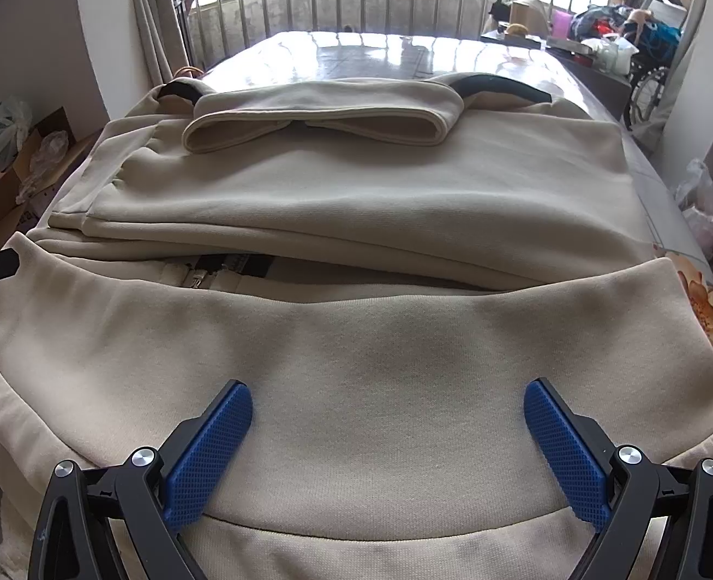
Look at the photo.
What's the straight distance from the point at x=413, y=146 over to the beige jacket at x=382, y=242 (centimeters)? Use a full sentence. Write "none" for anything that's not in the picture.
Answer: Between the point at x=413, y=146 and the beige jacket at x=382, y=242, the distance is 7.9 cm.
Need depth of the point at x=417, y=128 from the camera. [centimeters] Use a full sentence.
Answer: The distance between the lens and the point at x=417, y=128 is 17.3 cm.
